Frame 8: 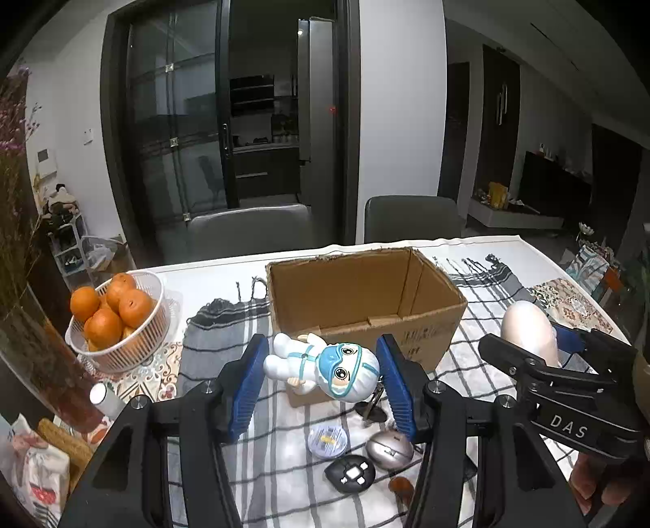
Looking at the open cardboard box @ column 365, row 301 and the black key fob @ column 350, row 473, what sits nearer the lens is the black key fob.
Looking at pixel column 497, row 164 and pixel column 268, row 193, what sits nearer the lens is pixel column 497, row 164.
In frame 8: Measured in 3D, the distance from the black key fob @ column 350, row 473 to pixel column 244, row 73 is 365.7 cm.
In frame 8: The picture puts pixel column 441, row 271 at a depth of 32.4 cm.
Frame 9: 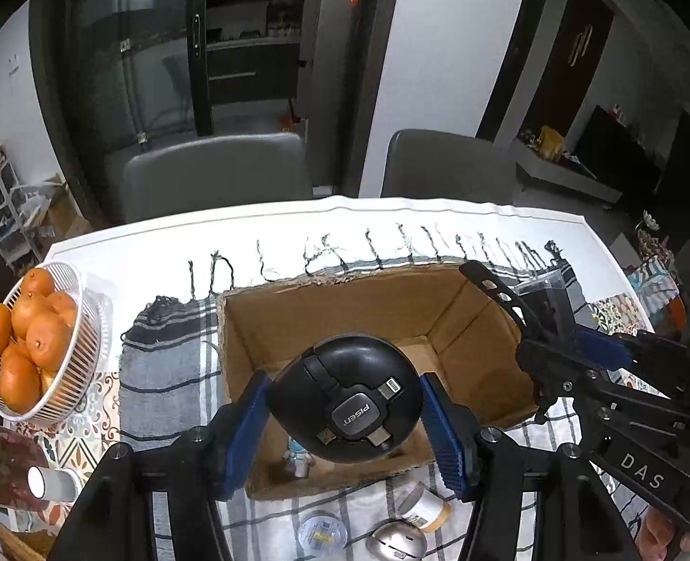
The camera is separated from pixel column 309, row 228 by 47.6 cm.
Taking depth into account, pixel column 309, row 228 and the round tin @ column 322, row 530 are 42.5 cm apart.
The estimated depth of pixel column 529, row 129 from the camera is 203.6 cm.
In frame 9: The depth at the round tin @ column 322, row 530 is 20.6 cm.
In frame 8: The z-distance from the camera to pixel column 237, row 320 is 46.0 cm.
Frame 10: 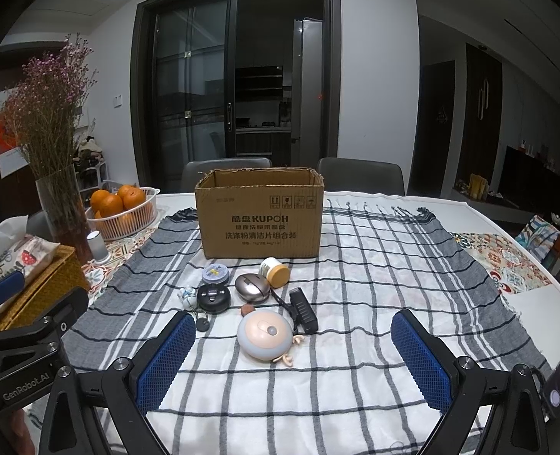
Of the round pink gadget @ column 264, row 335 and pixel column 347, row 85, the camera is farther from pixel column 347, row 85.
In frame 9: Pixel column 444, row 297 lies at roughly 29.6 cm from the camera.
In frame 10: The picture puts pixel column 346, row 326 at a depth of 31.3 cm.
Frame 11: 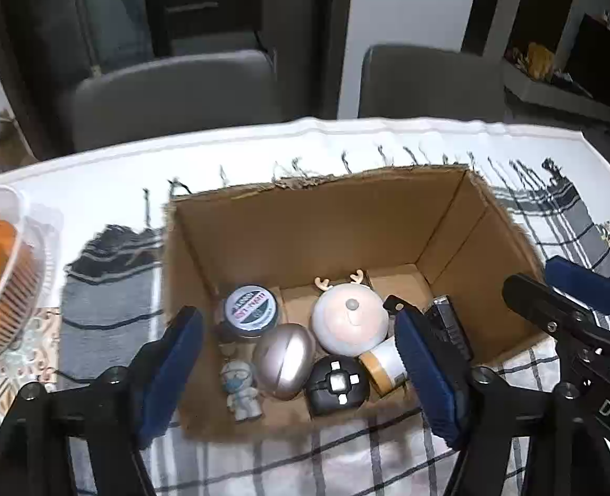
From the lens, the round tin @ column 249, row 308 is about 27.7 cm away.
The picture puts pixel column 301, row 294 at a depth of 31.9 cm.
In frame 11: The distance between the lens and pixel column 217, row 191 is 19.9 cm.
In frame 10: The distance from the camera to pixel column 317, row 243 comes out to 45.4 cm.
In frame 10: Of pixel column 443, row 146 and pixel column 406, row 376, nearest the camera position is pixel column 406, row 376.
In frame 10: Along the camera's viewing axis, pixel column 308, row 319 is 30.0 cm out.
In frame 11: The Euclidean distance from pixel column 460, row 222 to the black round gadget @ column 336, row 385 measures 17.3 cm.
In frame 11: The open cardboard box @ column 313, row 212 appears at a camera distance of 23.5 cm.
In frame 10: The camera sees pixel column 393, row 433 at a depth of 16.2 cm.
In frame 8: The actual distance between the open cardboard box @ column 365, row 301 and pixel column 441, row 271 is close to 14.3 cm.
